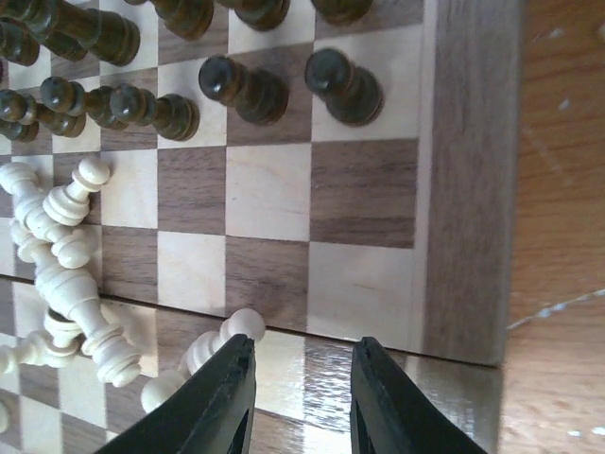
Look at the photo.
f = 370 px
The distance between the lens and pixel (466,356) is 10 centimeters.
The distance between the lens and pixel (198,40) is 13 centimeters.
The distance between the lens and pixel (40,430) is 18 centimeters.
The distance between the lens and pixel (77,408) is 16 centimeters.
